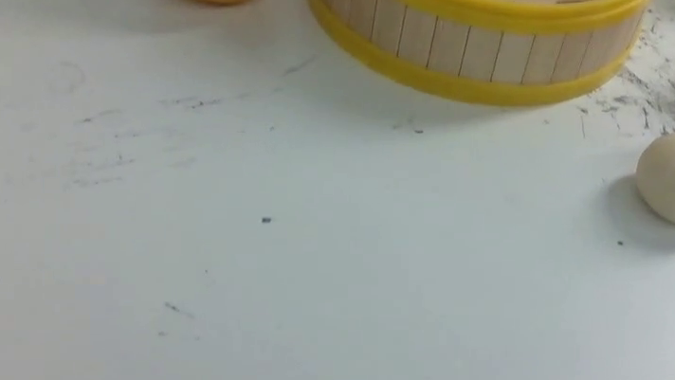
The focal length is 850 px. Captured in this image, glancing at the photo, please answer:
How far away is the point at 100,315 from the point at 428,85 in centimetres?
21.9

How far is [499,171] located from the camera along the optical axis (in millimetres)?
450

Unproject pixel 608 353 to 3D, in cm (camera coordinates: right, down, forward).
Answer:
(12.1, 7.4, 37.7)

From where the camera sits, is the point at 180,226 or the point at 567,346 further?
the point at 180,226

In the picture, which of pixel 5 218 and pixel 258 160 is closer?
pixel 5 218

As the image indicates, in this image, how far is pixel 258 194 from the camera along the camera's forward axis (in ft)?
1.387

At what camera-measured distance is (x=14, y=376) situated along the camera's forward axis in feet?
1.143

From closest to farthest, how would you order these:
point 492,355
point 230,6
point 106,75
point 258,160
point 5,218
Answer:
1. point 492,355
2. point 5,218
3. point 258,160
4. point 106,75
5. point 230,6

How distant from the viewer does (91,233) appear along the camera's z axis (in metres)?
0.399

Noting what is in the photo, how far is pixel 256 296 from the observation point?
383 mm

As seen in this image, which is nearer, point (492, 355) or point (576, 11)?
point (492, 355)

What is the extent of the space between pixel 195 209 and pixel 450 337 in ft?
0.439

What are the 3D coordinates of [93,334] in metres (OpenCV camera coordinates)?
(-0.098, 0.058, 0.364)

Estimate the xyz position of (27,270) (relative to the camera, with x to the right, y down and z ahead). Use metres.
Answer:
(-0.131, 0.034, 0.382)

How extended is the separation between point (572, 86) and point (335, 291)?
0.201 meters

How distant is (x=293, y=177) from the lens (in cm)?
43.3

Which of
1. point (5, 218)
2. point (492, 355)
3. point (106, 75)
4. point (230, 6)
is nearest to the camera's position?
point (492, 355)

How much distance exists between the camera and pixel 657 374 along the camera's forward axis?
14.64 inches

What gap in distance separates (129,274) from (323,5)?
210 mm

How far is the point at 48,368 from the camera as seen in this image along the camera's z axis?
35.2 centimetres

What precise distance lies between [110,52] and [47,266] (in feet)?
0.482

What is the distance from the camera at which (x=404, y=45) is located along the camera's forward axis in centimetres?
47.5

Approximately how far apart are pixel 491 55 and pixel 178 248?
0.196 metres
